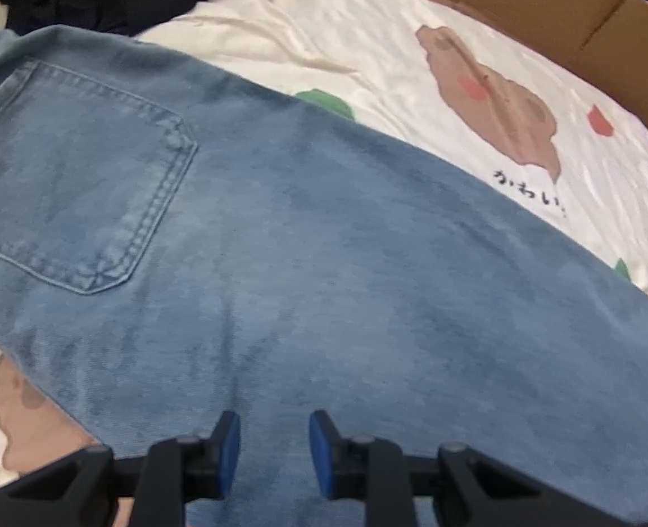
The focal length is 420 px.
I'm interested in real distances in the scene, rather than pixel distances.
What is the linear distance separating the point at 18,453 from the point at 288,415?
16.3cm

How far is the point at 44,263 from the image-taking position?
0.197m

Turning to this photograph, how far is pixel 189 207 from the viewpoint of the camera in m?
0.245

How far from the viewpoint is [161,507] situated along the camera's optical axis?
60mm

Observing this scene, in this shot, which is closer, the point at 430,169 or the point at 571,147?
the point at 430,169

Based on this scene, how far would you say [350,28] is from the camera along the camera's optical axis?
380mm

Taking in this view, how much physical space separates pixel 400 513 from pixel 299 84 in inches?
12.99

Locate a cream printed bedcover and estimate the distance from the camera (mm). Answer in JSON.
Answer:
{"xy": [390, 50], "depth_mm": 379}

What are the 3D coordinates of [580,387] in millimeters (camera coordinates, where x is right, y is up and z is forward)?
(203, -89, 268)

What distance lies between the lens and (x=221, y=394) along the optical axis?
0.660 ft

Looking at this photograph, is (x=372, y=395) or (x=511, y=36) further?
(x=511, y=36)

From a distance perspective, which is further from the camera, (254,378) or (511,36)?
(511,36)

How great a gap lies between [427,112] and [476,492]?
0.344m

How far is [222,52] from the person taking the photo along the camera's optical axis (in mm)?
321

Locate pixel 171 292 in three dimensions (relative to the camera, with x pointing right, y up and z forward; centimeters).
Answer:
(-8.5, -1.5, 22.1)

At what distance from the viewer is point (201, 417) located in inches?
7.53

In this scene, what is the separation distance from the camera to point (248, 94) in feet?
0.937

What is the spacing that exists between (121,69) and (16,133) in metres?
0.088
